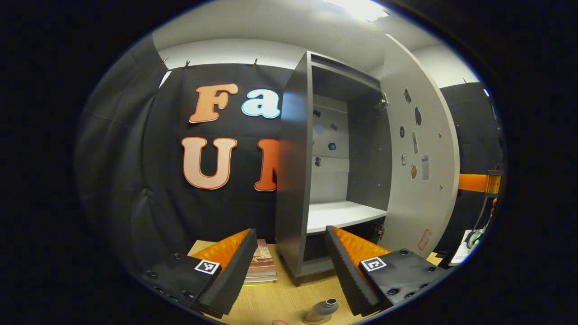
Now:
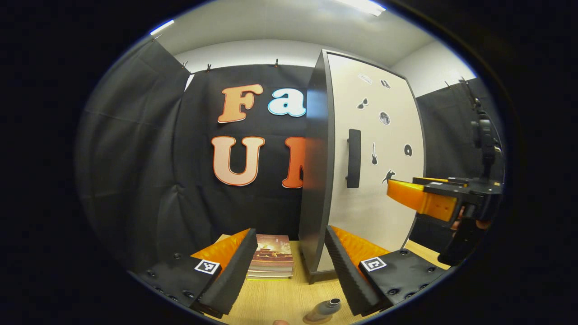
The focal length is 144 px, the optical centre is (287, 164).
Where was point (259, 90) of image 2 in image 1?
[234, 90]
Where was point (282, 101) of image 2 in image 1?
[256, 102]
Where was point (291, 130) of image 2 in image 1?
[263, 132]
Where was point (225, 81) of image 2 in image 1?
[200, 79]
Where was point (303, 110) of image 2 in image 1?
[277, 112]
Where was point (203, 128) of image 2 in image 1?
[174, 128]
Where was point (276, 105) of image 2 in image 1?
[250, 106]
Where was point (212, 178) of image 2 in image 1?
[182, 181]
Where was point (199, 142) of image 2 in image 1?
[169, 143]
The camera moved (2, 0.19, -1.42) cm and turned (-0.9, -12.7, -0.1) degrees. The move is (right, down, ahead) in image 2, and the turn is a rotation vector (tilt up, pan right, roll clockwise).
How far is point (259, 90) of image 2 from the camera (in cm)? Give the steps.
Same point in image 1: (234, 90)
Lens distortion: too large to triangulate
Depth ≈ 77.6 cm
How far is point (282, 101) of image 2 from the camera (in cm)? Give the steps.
Same point in image 1: (256, 102)
Lens distortion: too large to triangulate
Depth ≈ 78.9 cm
